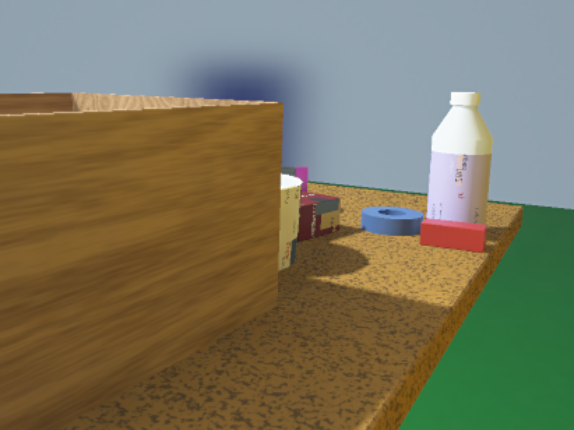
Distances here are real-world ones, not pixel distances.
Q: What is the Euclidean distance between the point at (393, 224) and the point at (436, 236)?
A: 5.6 cm
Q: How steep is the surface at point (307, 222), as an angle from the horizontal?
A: 90°
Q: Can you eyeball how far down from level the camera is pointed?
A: 12°
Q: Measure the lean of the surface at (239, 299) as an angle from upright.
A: 0°
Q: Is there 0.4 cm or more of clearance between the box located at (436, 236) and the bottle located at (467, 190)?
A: yes
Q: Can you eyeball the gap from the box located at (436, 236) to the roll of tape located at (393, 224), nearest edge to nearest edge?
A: 1.8 cm
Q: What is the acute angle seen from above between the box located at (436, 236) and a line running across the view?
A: 22°
